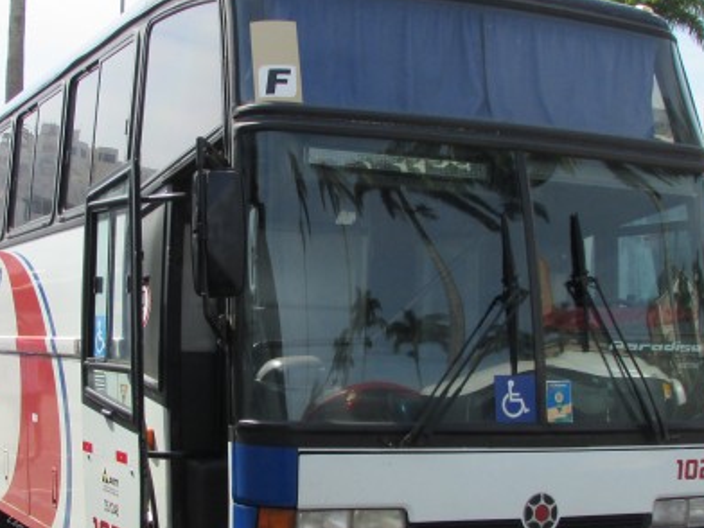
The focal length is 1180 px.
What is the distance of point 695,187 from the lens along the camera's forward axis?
19.6ft

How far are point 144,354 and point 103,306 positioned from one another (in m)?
0.65

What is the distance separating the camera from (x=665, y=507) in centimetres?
549

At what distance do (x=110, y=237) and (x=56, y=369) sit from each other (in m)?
1.63

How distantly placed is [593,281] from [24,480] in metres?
4.89

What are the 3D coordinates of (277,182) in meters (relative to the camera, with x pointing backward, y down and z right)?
(-5.05, -0.35, -0.32)

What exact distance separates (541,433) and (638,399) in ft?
1.80

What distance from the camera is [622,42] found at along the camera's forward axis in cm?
606

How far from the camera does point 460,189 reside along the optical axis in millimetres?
5346

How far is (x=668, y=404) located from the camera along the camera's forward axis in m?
5.53

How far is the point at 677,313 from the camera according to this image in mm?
5697

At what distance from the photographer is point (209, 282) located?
4765 mm

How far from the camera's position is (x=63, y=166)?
308 inches

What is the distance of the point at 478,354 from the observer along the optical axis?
513 cm

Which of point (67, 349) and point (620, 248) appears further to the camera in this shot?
point (67, 349)

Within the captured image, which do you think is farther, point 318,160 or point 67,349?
point 67,349

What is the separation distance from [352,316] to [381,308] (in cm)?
14

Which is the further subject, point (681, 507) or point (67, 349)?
point (67, 349)

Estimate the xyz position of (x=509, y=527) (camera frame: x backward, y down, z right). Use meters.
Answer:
(-5.10, 1.14, 0.68)

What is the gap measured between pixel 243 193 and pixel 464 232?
1.02 m

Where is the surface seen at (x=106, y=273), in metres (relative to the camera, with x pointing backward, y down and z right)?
(-6.36, 0.05, -1.32)
